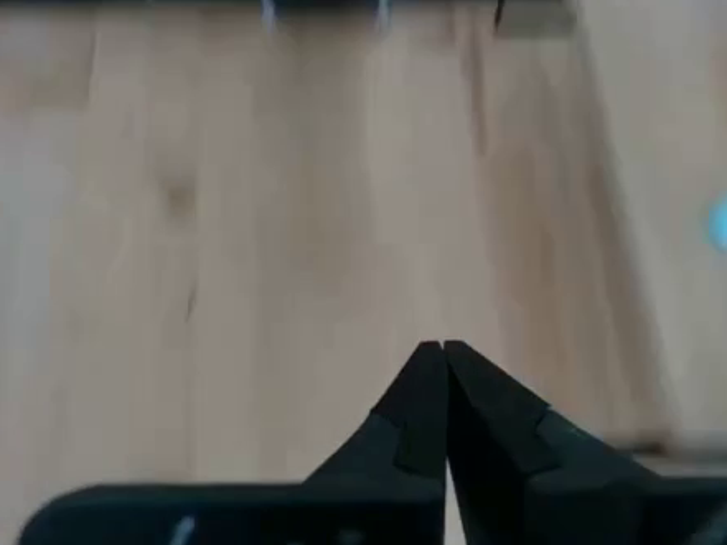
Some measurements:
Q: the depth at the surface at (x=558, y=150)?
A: Approximately 469 mm
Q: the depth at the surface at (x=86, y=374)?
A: Approximately 404 mm
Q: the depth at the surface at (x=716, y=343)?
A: Approximately 268 mm
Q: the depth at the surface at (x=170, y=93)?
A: Approximately 479 mm
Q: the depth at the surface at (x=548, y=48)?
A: Approximately 502 mm
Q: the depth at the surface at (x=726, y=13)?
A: Approximately 337 mm
